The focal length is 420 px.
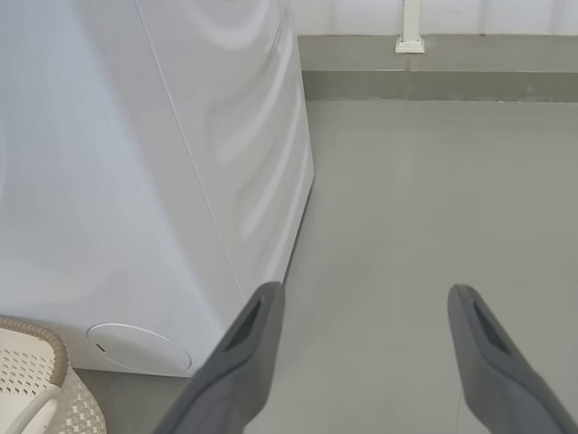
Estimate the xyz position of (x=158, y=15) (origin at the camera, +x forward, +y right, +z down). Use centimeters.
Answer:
(25.8, -7.6, -12.0)

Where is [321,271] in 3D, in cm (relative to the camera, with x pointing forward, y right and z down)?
(56.3, 4.6, 7.5)

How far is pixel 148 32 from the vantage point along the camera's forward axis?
9.85 inches

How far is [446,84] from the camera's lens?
810mm

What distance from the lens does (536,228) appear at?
0.55 meters

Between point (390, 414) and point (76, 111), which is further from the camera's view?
point (390, 414)

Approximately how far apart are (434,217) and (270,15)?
1.176 feet

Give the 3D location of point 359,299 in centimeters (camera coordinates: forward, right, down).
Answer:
(51.7, 9.2, 10.6)

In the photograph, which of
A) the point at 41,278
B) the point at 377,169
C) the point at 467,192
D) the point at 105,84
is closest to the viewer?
the point at 105,84

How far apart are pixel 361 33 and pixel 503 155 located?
478 millimetres

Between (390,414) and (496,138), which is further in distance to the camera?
(496,138)

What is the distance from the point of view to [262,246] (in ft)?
1.52

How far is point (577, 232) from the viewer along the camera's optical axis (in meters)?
0.53

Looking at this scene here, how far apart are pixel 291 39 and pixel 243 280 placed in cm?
31.5

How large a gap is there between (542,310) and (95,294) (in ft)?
1.55

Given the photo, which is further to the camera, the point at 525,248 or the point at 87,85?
the point at 525,248

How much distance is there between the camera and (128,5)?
23.4cm

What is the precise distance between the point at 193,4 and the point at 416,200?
448 millimetres

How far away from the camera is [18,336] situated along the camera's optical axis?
1.391 feet

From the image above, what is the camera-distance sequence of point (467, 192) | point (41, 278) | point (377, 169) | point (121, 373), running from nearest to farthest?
point (41, 278) → point (121, 373) → point (467, 192) → point (377, 169)

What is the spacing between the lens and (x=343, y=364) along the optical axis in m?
0.46

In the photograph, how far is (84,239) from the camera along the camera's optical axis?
32.0 cm

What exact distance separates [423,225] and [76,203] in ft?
1.49
